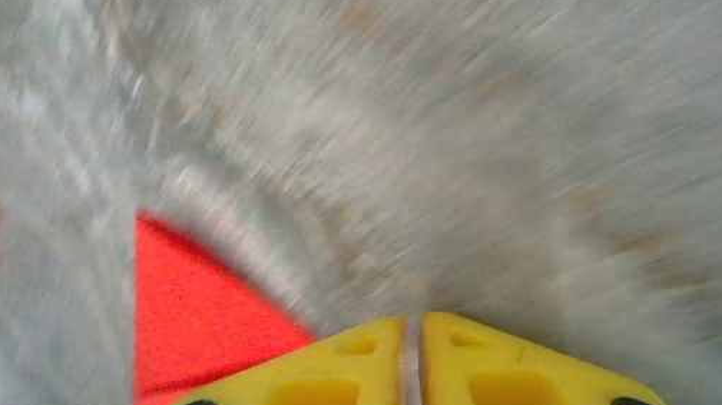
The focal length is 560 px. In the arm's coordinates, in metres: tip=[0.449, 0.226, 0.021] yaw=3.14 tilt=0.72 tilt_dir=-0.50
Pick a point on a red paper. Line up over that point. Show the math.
Red paper: at (194, 322)
Where the gripper would land: (428, 333)
Gap right in the picture: about -0.067 m
Gap up in the picture: about -0.016 m
Picture right, in the arm's axes = (cos(yaw), sin(yaw)) = (cos(3.14), sin(3.14)) = (-1.000, 0.002)
Picture up, in the arm's axes = (-sin(yaw), cos(yaw)) = (-0.002, -1.000)
Move = gap right * picture right + gap up * picture up = -0.067 * (-1.000, 0.002) + (-0.016) * (-0.002, -1.000) = (0.067, 0.016) m
Target = tip + move = (0.449, 0.226) + (0.067, 0.016) = (0.516, 0.242) m
Length of the move = sqrt(0.067^2 + 0.016^2) = 0.069 m
Lined up before the move (within 0.02 m)? 0.069 >= 0.02, so no
